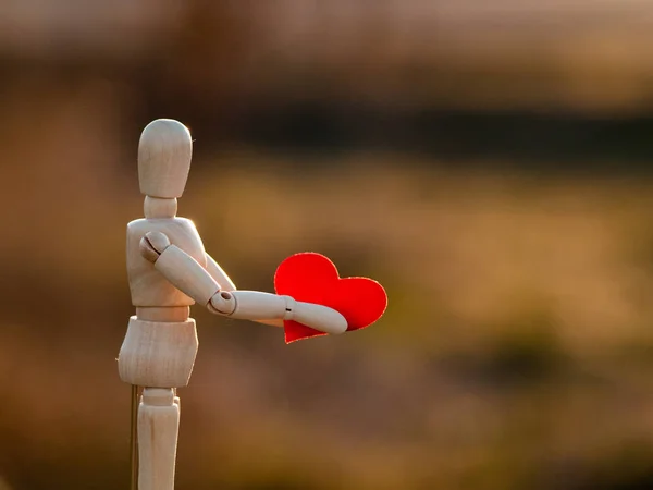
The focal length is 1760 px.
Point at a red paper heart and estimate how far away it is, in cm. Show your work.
Location: (328, 293)
Endpoints: (274, 277), (384, 309)
Size in the image = √((384 - 274)² + (309 - 277)²) = 115 px
True size ≈ 5.0 cm
Distance = focal length × true size / size in the image = 1760 × 5.0 / 115 = 76.5 cm
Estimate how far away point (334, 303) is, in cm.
76.8
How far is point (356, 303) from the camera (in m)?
0.767
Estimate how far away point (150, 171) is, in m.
0.748
